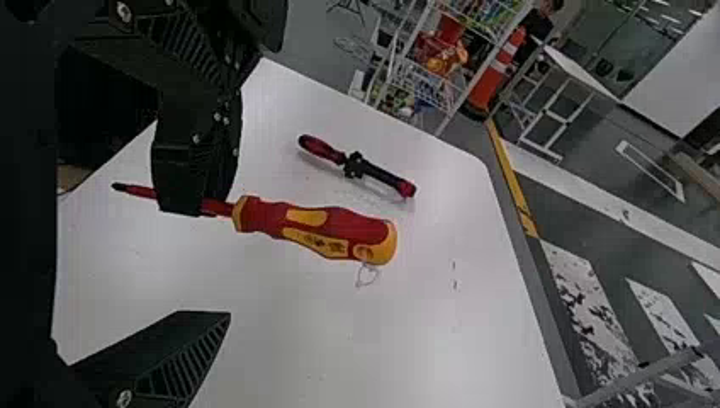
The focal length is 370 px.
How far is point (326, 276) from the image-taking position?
0.431 m

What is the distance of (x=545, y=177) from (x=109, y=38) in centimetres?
340.3

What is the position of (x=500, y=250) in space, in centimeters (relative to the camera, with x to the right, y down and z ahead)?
(22.9, 8.3, 63.0)

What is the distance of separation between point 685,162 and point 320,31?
6.225 m

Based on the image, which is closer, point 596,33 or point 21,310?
point 21,310

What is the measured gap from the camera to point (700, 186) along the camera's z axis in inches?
222.23

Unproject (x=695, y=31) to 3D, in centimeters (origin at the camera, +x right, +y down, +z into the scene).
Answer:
(494.2, -256.4, 550.8)

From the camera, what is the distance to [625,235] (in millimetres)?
2982

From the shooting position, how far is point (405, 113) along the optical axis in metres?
1.432

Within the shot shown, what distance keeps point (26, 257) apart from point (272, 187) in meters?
0.429

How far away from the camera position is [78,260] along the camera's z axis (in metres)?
0.322

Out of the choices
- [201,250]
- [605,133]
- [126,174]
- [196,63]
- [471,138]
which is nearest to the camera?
[196,63]

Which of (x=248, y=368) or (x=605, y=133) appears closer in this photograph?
(x=248, y=368)

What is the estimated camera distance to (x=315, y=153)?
0.572 metres

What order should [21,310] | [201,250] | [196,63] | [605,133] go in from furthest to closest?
[605,133], [201,250], [196,63], [21,310]

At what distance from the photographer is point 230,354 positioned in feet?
1.056

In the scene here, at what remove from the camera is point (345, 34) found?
11.368ft

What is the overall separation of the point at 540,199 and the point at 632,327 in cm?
102.9

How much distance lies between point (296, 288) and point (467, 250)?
0.998ft

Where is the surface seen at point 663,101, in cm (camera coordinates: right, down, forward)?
(486.0, -165.5, 597.8)

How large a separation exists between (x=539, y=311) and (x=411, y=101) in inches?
46.89

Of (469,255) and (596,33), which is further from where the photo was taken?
(596,33)

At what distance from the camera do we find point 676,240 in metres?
3.460
